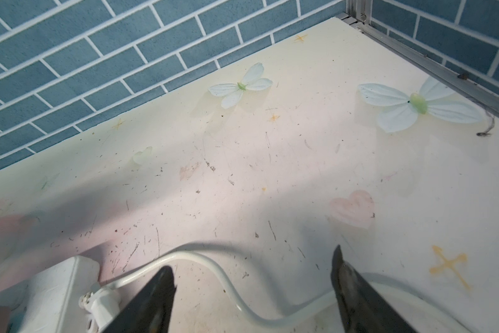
how do i move the hand so it points straight at the white power strip located at x=41, y=300, left/right and up/down
Roughly is fine. Left by 19 cm, down by 11 cm.
Given the gripper's current pointing direction, how far ahead of the fingertips is the white power strip located at x=41, y=300? Roughly is fine. 5 cm.
